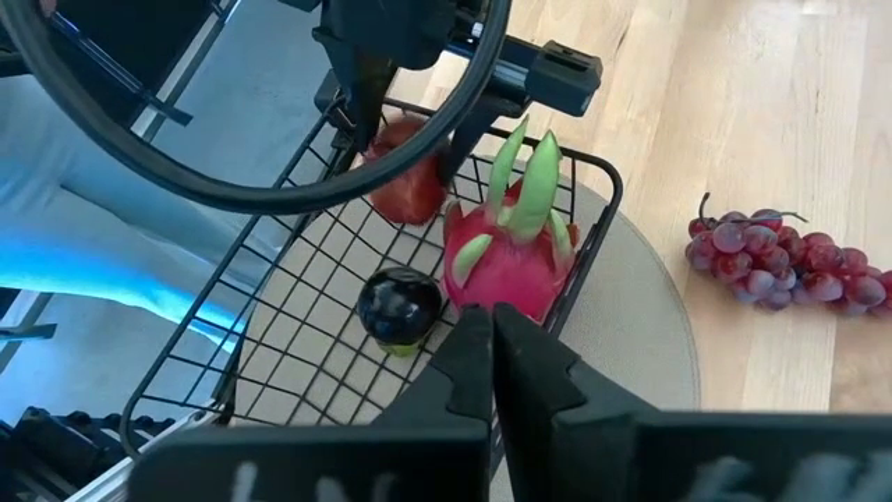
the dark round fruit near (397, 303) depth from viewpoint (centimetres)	33.1
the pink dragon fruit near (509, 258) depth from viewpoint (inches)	10.8
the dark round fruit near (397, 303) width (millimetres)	60
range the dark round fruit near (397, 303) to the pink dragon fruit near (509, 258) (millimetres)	99
